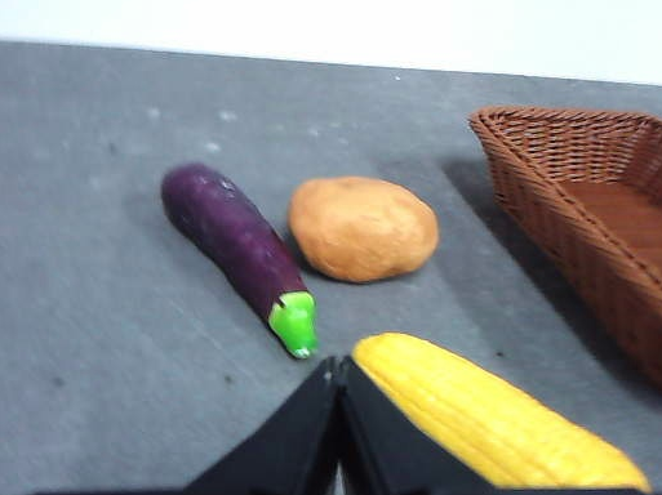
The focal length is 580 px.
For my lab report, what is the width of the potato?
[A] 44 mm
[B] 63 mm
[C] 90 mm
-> [B] 63 mm
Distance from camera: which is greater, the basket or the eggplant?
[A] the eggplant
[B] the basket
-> [B] the basket
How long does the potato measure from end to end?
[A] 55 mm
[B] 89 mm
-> [B] 89 mm
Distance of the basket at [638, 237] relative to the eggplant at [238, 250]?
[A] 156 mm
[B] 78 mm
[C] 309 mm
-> [C] 309 mm
